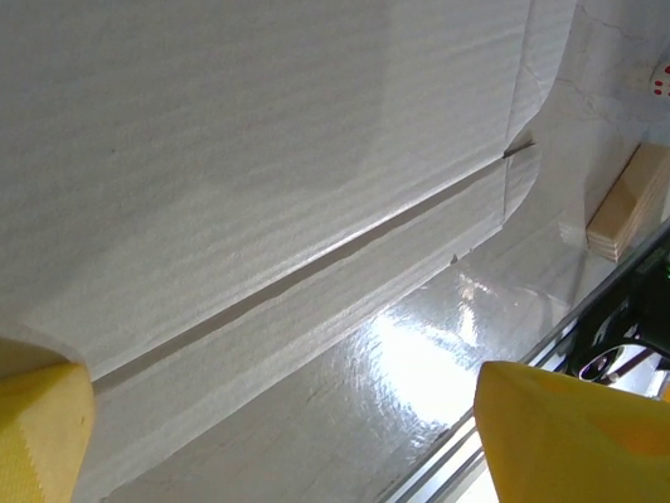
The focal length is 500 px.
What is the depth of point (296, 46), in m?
0.096
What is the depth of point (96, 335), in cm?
9.2
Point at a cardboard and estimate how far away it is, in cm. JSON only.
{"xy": [155, 105], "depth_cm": 8.3}
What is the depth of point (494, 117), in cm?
15.5
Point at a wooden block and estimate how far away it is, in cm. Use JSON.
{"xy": [631, 201], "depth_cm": 25.5}
